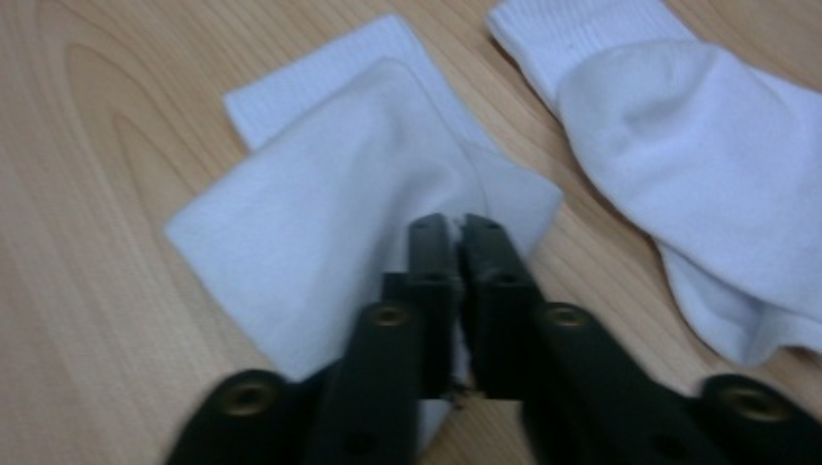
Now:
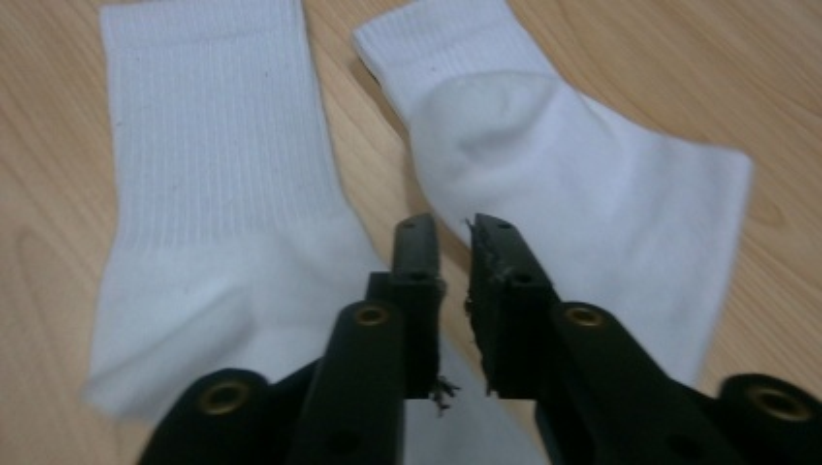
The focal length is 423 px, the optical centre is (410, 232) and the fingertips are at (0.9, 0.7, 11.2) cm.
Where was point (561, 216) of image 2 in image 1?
[735, 190]
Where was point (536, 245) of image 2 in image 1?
[709, 222]
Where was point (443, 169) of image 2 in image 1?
[607, 142]
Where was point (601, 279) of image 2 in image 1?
[791, 258]
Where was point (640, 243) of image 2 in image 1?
out of view
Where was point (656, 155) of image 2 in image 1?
out of view
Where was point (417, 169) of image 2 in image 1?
[574, 145]
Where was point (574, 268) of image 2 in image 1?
[759, 246]
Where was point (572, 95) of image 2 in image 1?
[735, 62]
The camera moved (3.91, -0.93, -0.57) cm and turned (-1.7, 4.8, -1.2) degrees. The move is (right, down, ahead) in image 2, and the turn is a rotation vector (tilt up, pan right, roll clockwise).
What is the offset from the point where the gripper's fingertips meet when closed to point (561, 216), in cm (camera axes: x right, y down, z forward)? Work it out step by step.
Same point in image 1: (735, 190)
Lens distortion: small
With the camera's turn undone = (735, 190) rotated by (1.7, -4.8, 1.2) degrees = (684, 186)
Shift in x = 684 − 561 = 123 px
Pixels from centre = 684 − 410 = 274 px
Depth = (focal length × move right − pixels from centre × move ahead) / shift = (423 × 3.91 − 274 × (-0.57)) / 123 = (1653.93 − (-156.18)) / 123 = 1810.11 / 123 = 14.7 cm
Right of the camera = (x − centre x) × depth / focal length = (561 − 410) × 14.7 / 423 = 5.2 cm
Down from the camera = (y − centre y) × depth / focal length = (216 − 232) × 14.7 / 423 = -0.6 cm
Offset = (right, down, depth) − fingertips = (5.2, -0.6, 14.7) − (0.9, 0.7, 11.2) = (4.3, -1.3, 3.5) cm
Would the fingertips close on that exact spot? no
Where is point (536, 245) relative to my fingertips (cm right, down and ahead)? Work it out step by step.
Same point in image 1: (709, 222)
Lens distortion: small
With the camera's turn undone = (709, 222) rotated by (1.7, -4.8, 1.2) degrees = (659, 216)
Shift in x = 659 − 536 = 123 px
Pixels from centre = 659 − 410 = 249 px
Depth = (focal length × move right − pixels from centre × move ahead) / shift = (423 × 3.91 − 249 × (-0.57)) / 123 = (1653.93 − (-141.93)) / 123 = 1795.86 / 123 = 14.6 cm
Right of the camera = (x − centre x) × depth / focal length = (536 − 410) × 14.6 / 423 = 4.3 cm
Down from the camera = (y − centre y) × depth / focal length = (245 − 232) × 14.6 / 423 = 0.4 cm
Offset = (right, down, depth) − fingertips = (4.3, 0.4, 14.6) − (0.9, 0.7, 11.2) = (3.4, -0.3, 3.4) cm
Would the fingertips close on that exact spot? no
